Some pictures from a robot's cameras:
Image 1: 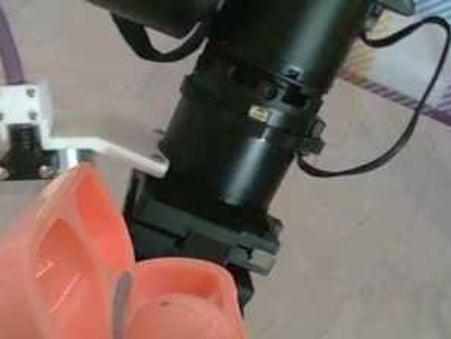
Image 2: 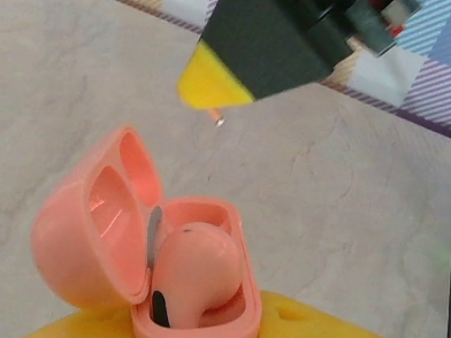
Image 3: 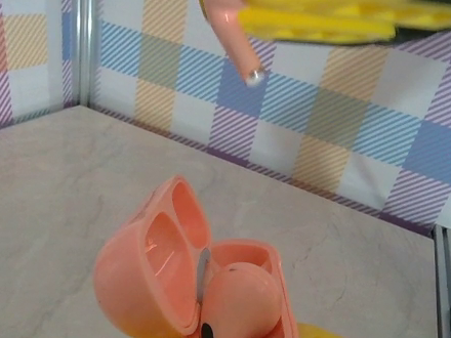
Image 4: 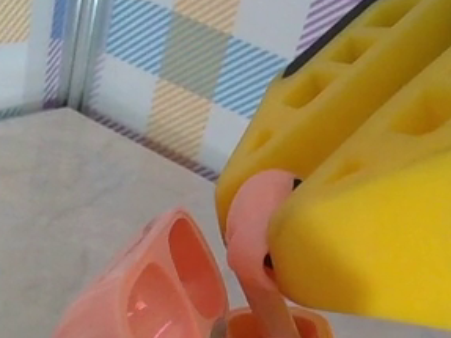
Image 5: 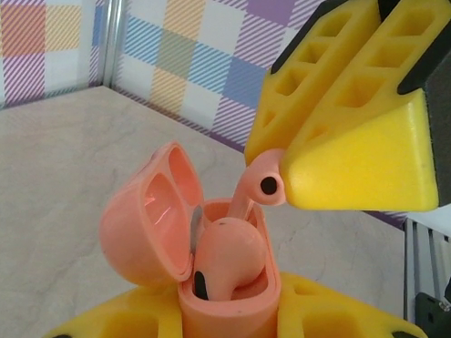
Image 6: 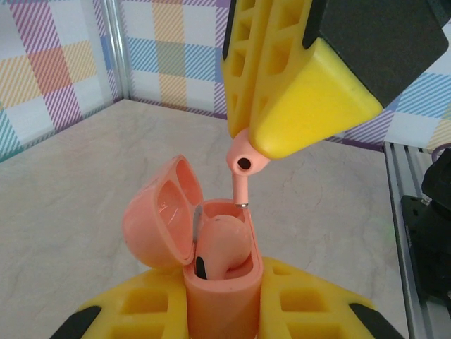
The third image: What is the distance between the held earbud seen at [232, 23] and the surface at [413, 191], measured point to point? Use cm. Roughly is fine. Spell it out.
Sixty-seven centimetres.
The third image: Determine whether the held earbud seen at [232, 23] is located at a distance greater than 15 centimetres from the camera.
No.
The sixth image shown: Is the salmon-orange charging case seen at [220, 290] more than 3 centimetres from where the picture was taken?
Yes.
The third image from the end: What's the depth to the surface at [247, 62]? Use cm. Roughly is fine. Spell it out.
Seventy-eight centimetres.
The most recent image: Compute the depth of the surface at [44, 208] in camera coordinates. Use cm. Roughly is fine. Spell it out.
Forty-four centimetres.
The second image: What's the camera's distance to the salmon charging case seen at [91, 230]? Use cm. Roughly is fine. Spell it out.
Six centimetres.
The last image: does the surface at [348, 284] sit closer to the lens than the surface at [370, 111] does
No.
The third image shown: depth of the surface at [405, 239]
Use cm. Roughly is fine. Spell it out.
Sixty-one centimetres.
